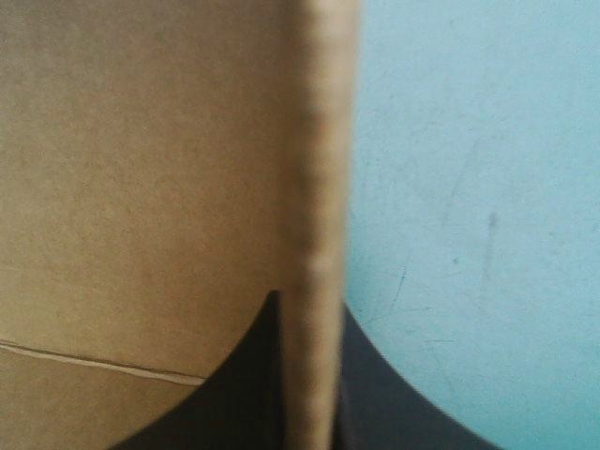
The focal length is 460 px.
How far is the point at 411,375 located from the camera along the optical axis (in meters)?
0.306

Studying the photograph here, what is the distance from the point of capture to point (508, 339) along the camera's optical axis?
0.306 meters

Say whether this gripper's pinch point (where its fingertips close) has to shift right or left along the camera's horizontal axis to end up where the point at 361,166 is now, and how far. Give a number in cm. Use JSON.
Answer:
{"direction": "right", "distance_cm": 4.2}

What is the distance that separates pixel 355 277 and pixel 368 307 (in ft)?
0.071

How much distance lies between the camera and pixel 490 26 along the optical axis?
330 mm

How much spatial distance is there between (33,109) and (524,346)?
30.7 cm

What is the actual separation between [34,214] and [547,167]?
306 millimetres

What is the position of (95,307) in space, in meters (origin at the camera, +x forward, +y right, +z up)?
(0.196, -0.086, -0.044)

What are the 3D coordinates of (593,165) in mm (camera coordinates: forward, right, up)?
(317, 200, 26)

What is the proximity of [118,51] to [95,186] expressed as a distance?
52 millimetres

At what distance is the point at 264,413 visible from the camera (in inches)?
2.72

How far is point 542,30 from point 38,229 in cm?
33.8

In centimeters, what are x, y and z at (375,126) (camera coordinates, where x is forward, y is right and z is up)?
(32.5, 5.4, 5.4)

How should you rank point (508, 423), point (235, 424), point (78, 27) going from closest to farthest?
point (235, 424) < point (78, 27) < point (508, 423)

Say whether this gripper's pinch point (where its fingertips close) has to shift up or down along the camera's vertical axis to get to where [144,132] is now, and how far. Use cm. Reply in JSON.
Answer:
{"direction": "up", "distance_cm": 5.9}

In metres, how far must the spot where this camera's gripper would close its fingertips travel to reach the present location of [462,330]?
0.220

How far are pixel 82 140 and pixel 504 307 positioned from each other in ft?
0.888

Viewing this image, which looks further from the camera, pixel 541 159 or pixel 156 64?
pixel 541 159

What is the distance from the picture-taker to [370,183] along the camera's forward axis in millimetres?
321

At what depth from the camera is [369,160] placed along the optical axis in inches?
12.70

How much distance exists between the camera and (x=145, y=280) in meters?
0.192

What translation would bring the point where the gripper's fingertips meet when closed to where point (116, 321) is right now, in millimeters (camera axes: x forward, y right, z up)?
(75, -78, -18)

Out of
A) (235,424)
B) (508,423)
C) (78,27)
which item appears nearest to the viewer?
(235,424)

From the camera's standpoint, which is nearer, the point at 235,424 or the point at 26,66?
the point at 235,424

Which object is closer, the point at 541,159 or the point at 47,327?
the point at 47,327

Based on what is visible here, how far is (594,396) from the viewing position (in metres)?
0.300

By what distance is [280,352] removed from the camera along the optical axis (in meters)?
0.089
